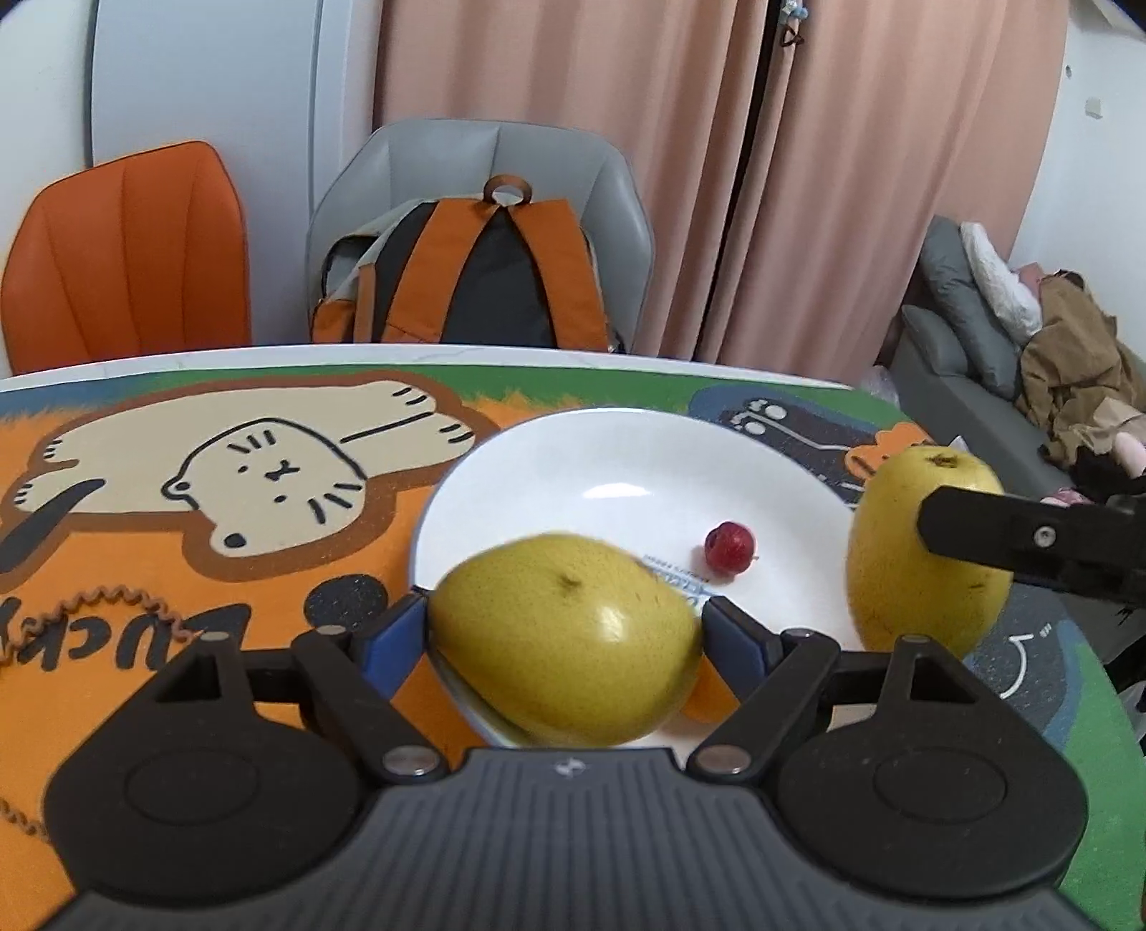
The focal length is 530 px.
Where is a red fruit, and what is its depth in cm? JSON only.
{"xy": [730, 548], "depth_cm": 22.8}
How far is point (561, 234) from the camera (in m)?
0.606
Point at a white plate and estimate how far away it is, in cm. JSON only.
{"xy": [646, 483], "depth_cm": 26.7}
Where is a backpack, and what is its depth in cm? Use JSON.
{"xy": [451, 269], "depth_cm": 57.6}
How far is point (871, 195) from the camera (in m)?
1.344
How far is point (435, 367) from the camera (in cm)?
36.5
